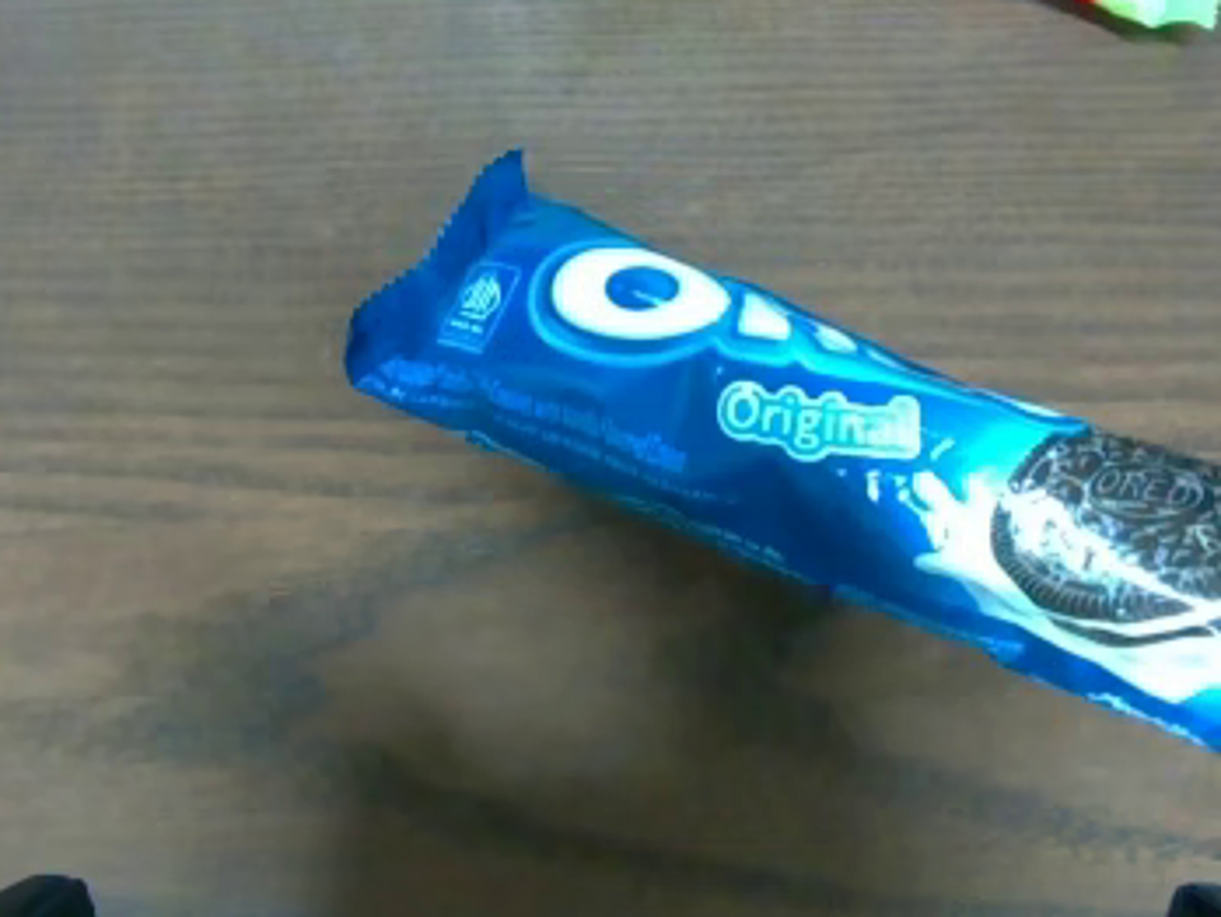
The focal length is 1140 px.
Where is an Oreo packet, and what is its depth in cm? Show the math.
Pixel: (1184, 593)
Opposite edges: (888, 612), (982, 393)
Apparent span = √((982 - 888)² + (612 - 393)²) = 238 px
True span ≈ 3.7 cm
Distance = focal length · true span / apparent span = 1140 · 3.7 / 238 = 17.7 cm
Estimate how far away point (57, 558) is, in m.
0.215
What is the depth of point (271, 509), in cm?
21.8
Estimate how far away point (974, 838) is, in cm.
19.3
